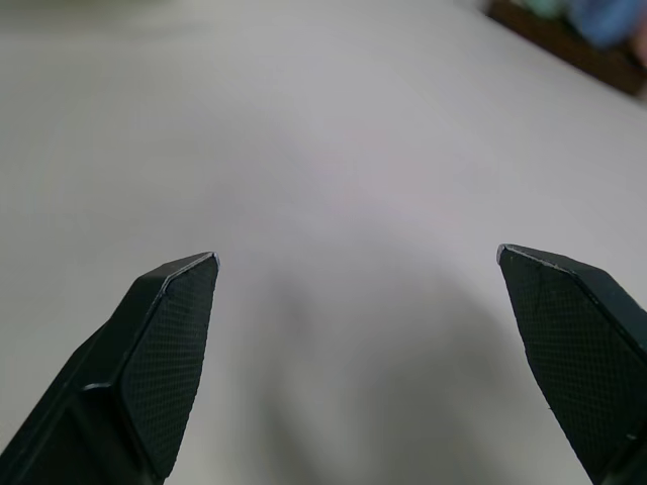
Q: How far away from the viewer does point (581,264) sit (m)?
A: Roughly 0.077 meters from the viewpoint.
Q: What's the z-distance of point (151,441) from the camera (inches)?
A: 2.5 inches or so.
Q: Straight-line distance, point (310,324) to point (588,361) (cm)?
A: About 9.2 centimeters.
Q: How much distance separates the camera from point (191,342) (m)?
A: The depth is 0.083 meters.
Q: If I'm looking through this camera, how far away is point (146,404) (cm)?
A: Close to 6.3 centimeters.
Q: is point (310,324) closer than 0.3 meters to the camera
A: Yep
